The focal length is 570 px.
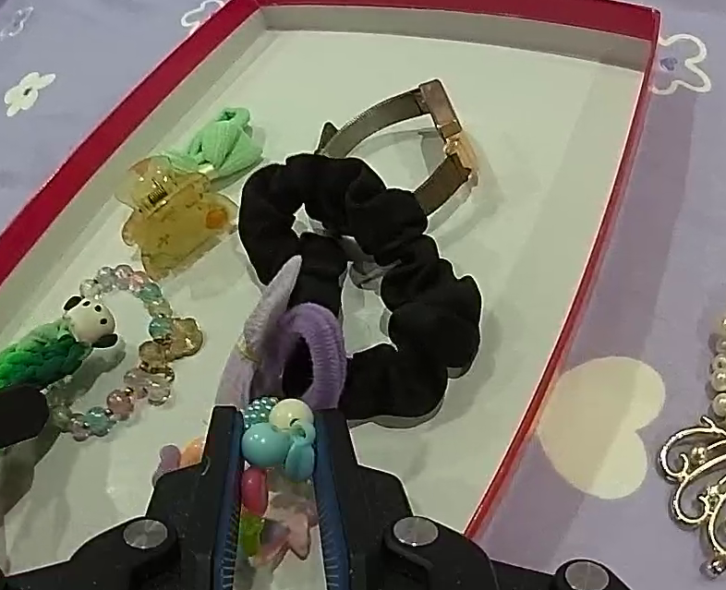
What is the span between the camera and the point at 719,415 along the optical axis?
123 mm

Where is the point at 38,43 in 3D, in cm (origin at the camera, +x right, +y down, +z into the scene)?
(-24.1, -19.3, 35.1)

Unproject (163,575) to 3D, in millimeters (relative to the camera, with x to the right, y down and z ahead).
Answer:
(-26, 40, 69)

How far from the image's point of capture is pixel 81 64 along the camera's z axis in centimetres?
31.2

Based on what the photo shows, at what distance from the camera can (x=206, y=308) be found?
188mm

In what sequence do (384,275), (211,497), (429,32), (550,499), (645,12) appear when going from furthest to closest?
(429,32) → (645,12) → (384,275) → (550,499) → (211,497)

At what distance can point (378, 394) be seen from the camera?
142mm

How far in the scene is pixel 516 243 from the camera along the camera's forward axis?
0.171 meters

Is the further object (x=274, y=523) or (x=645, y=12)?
(x=645, y=12)

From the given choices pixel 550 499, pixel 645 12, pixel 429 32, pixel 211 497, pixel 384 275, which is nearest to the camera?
pixel 211 497

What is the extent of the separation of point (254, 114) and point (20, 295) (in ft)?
0.432

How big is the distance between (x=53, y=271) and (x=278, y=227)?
0.381 ft

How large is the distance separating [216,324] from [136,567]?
0.122m

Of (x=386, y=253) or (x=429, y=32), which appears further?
(x=429, y=32)

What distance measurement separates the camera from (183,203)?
193 millimetres

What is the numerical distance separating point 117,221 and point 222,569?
7.44 inches

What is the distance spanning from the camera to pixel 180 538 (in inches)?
2.97

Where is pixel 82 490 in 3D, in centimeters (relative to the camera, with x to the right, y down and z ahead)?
(-8.7, 6.4, 15.7)

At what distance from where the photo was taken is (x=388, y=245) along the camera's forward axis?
0.522 ft

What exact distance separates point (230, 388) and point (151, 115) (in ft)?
0.553

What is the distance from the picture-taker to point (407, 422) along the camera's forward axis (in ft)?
0.480

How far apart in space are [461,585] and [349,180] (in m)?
0.119
